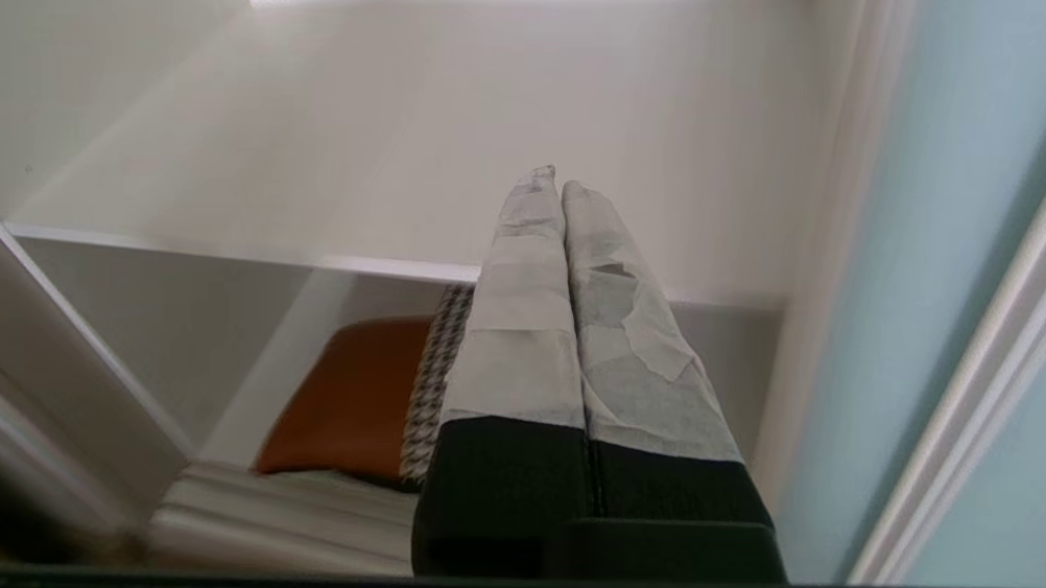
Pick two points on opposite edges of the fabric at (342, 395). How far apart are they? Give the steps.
Physical size ≈ 19.9 cm
Opposite edges: (329, 469), (355, 325)
Size in pixels = √((355 - 329)² + (469 - 325)²) = 146 px
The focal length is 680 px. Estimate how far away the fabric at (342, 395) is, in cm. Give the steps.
Distance = focal length · physical size / size in pixels = 680 · 19.9 / 146 = 92.7 cm
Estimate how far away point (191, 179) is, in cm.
67.7
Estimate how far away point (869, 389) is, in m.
0.38
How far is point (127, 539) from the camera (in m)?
0.94
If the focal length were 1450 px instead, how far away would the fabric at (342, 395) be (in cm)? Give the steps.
Distance = focal length · physical size / size in pixels = 1450 · 19.9 / 146 = 197.6 cm
